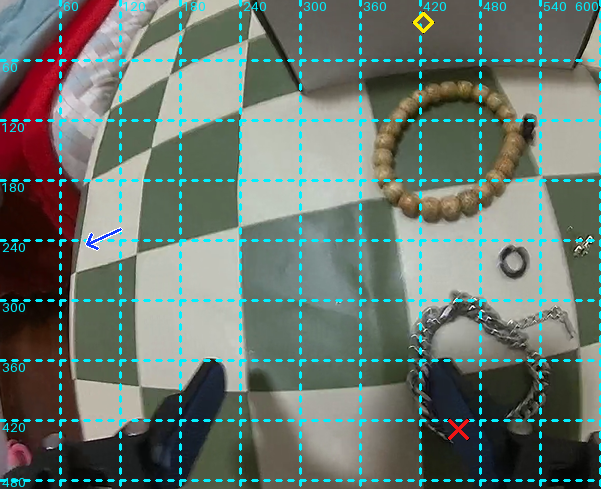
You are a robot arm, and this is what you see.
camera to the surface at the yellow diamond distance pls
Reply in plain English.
Estimated at 119 mm.
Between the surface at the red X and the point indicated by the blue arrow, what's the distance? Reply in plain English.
About 256 mm apart.
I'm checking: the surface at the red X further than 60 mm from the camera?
Yes
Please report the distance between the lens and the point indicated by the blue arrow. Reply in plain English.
That's 207 mm.
